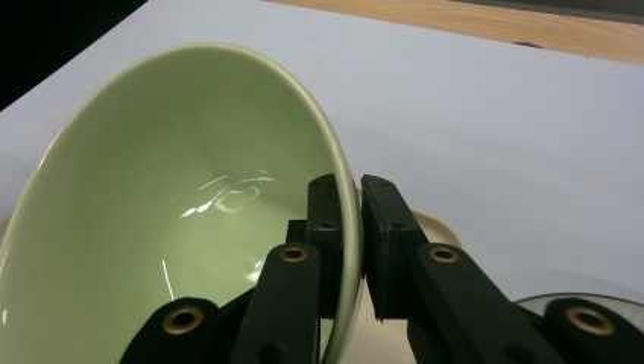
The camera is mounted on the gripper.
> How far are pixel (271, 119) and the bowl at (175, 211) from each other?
Roughly 0.06 m in a straight line.
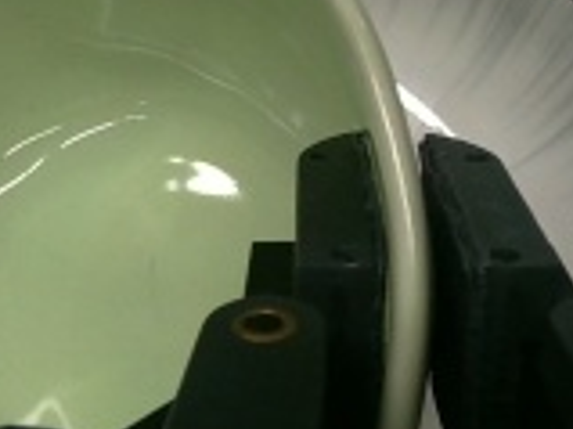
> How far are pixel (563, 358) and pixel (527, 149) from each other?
Roughly 0.09 m in a straight line.
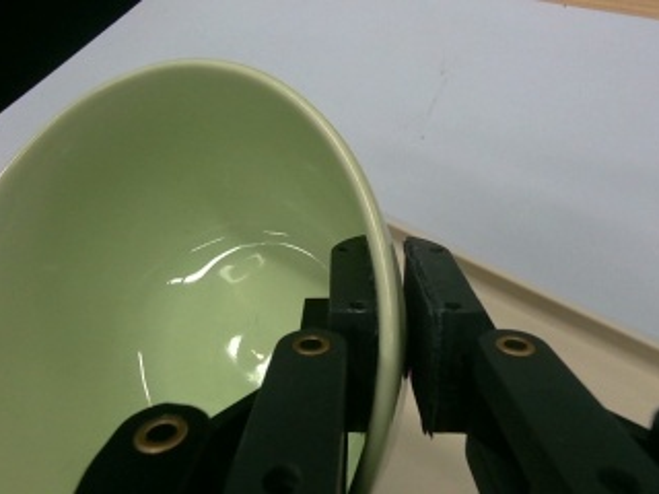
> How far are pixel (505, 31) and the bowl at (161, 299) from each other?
Roughly 0.30 m in a straight line.
